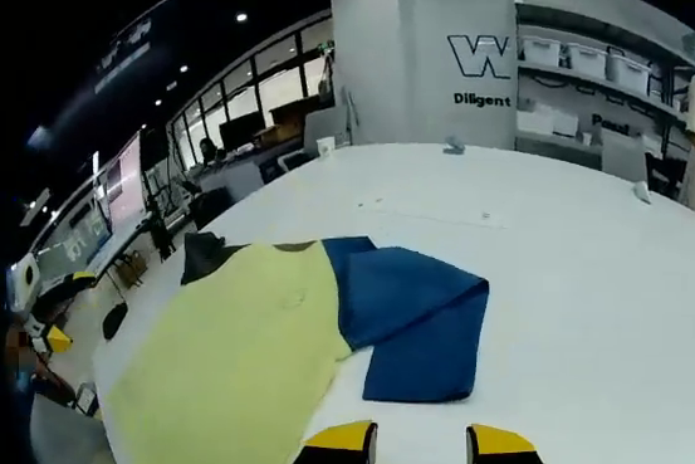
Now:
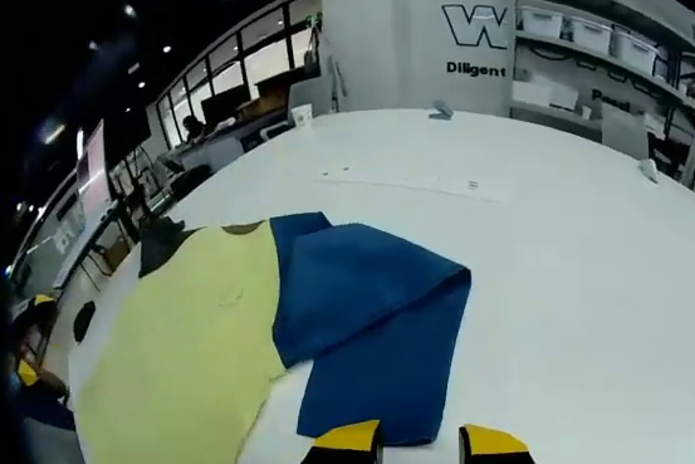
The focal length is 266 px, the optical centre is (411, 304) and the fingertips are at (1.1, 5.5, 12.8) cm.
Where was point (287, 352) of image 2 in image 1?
[352, 340]
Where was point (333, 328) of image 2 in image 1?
[387, 323]
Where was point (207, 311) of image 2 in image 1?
[266, 311]
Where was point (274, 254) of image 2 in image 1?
[329, 267]
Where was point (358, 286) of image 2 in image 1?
[403, 292]
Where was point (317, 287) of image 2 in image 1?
[371, 292]
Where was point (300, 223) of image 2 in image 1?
[351, 244]
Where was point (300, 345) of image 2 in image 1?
[362, 335]
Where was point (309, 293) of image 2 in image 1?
[365, 297]
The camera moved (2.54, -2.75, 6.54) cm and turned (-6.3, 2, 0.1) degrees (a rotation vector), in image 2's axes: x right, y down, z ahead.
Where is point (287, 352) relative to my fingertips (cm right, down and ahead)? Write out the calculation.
Match in image 1: (352, 340)
Lens distortion: too large to triangulate
Depth by eye ~ 17.4 cm
Right of the camera ~ -8.9 cm
Down from the camera ~ 3.5 cm
From the fingertips = (right, down, depth) - fingertips = (-8.9, 3.5, 17.4) - (1.1, 5.5, 12.8) = (-10.0, -2.0, 4.6) cm
Would closing now pinch that exact spot? no
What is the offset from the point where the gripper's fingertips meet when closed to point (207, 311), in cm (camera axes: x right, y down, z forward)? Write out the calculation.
Match in image 1: (266, 311)
Lens distortion: too large to triangulate
Depth by eye ~ 20.5 cm
Right of the camera ~ -19.9 cm
Down from the camera ~ 0.7 cm
From the fingertips = (right, down, depth) - fingertips = (-19.9, 0.7, 20.5) - (1.1, 5.5, 12.8) = (-21.0, -4.8, 7.7) cm
Would closing now pinch that exact spot? no
